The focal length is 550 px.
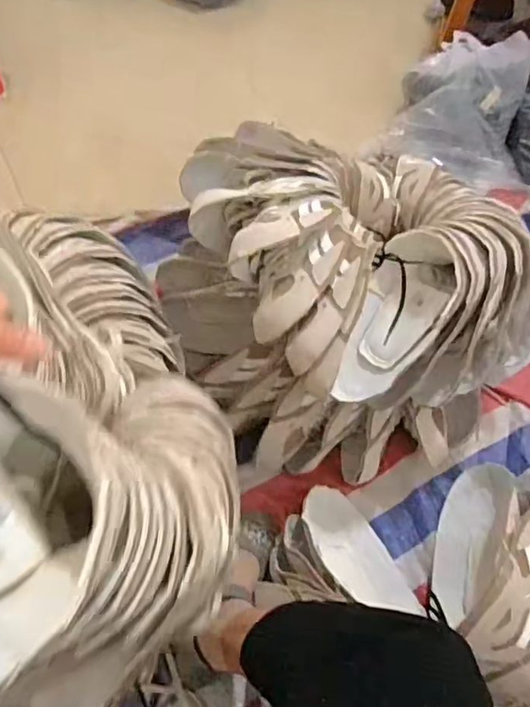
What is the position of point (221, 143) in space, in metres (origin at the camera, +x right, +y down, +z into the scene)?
(-0.064, -0.318, 0.837)

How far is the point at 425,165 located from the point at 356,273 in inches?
11.63

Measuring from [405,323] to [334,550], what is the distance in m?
0.319

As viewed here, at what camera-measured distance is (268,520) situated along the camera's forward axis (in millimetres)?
789

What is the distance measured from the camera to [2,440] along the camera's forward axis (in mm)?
353

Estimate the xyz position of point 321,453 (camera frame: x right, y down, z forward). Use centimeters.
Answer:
(8.4, 14.5, 80.6)

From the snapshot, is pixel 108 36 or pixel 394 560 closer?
pixel 394 560

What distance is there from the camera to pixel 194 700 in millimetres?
676

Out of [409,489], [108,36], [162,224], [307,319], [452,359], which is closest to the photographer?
[307,319]

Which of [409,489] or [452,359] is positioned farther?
[409,489]

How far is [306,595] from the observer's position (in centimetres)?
64.1

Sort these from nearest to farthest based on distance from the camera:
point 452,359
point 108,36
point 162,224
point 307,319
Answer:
point 307,319, point 452,359, point 162,224, point 108,36

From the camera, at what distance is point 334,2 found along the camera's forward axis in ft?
4.806

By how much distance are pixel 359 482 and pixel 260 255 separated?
0.358 metres

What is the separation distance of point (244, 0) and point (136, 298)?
1128 millimetres

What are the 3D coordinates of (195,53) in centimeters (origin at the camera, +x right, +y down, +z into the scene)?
(-17.6, -77.4, 142.4)

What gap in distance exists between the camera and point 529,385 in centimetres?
92.8

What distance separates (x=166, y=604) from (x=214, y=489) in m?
0.110

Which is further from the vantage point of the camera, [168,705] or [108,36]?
[108,36]

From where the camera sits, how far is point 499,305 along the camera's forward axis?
2.428ft

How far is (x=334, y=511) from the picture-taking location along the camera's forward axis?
0.785m

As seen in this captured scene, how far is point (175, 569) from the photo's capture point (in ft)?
1.410

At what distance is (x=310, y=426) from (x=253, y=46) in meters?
1.155
